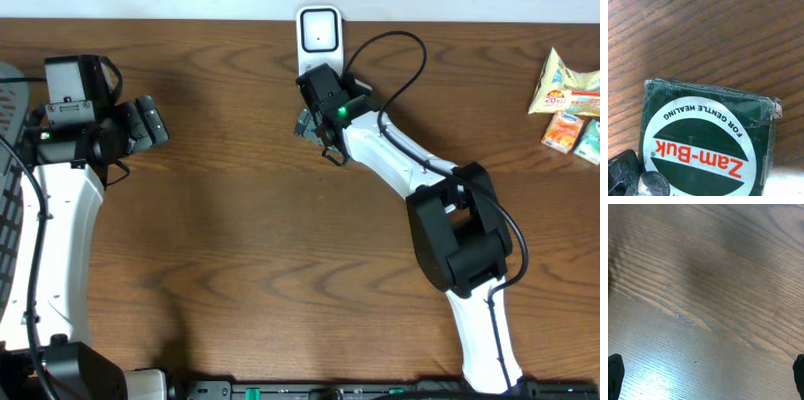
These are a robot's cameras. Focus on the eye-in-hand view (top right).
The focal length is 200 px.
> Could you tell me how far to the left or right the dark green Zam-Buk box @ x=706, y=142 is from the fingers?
Looks like 0.011 m left.
